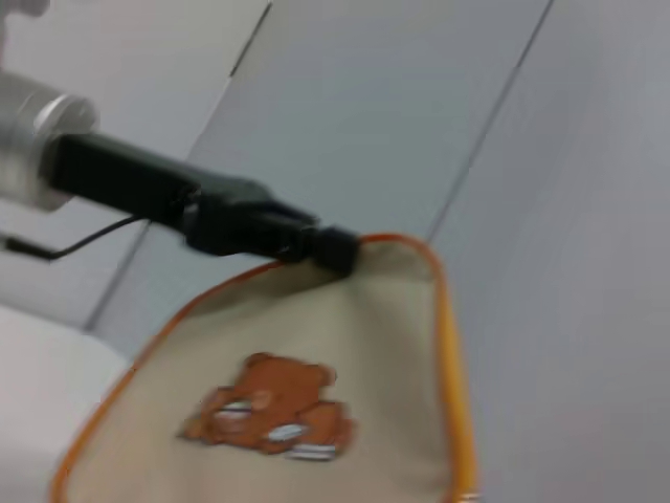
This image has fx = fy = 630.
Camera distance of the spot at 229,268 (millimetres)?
807 millimetres
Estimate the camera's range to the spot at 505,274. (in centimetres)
62 centimetres
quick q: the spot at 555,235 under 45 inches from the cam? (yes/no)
Yes
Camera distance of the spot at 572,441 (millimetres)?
539 millimetres
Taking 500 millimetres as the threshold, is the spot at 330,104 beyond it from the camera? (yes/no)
Yes
